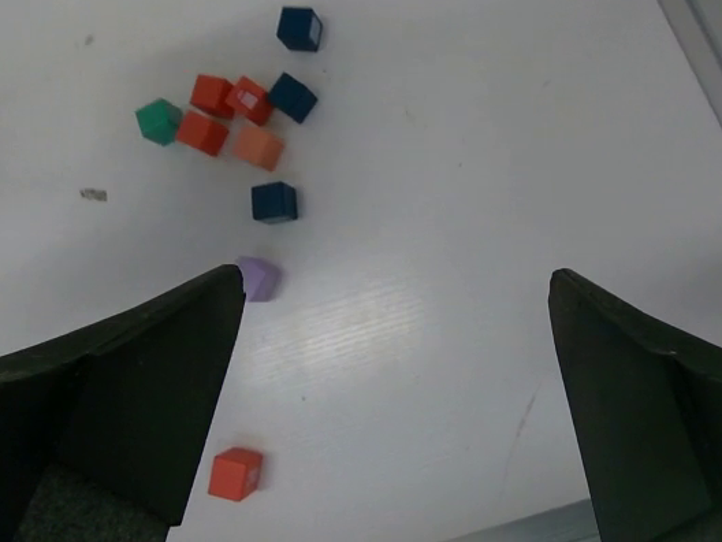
Question: Ranking the objects by how close they appear to the image's bottom edge, closest first, does the red block seen at 212,91 rank above the red-orange block seen at 235,468?
[a] yes [b] no
Answer: b

Question: A puck slides from the red block seen at 212,91 horizontally toward the left border of the image. Will it go over the image's central vertical line?
[a] yes [b] no
Answer: b

Question: Turn the image a quarter turn anticlockwise: which of the purple block seen at 260,275 or the dark blue block seen at 300,29 is then nearer the left-hand edge?
[a] the dark blue block [b] the purple block
Answer: a

Question: If the photo were read like a map with north at the top, which of the red-orange block seen at 235,468 or the dark blue block seen at 300,29 would be further south?
[a] the dark blue block [b] the red-orange block
Answer: b

